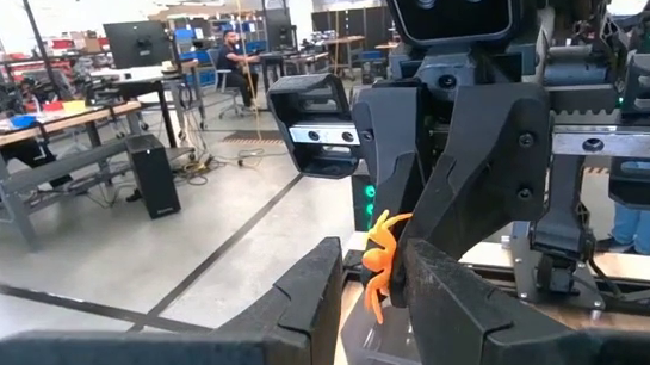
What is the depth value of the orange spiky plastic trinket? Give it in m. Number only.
0.12
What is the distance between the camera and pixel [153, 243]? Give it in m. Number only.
2.84
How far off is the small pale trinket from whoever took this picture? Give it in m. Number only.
Can't see any small pale trinket.
